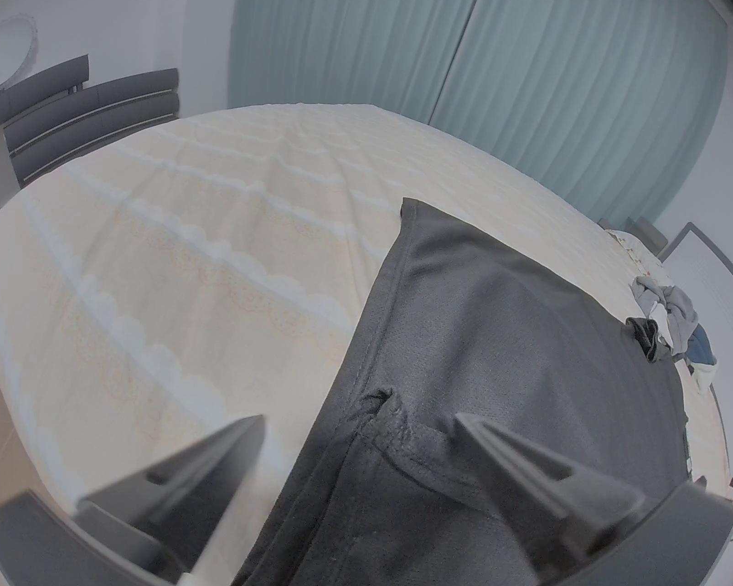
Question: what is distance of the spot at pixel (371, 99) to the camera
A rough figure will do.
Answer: 124 centimeters

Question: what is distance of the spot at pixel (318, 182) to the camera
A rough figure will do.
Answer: 24 centimeters

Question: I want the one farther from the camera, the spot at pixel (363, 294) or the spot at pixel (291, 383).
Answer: the spot at pixel (363, 294)

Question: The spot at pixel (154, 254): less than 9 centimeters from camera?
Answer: no

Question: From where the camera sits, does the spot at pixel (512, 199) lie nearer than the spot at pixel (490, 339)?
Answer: no

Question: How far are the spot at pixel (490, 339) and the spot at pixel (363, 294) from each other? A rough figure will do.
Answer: 9 centimeters

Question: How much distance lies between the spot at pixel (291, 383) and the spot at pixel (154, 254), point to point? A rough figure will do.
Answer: 13 centimeters

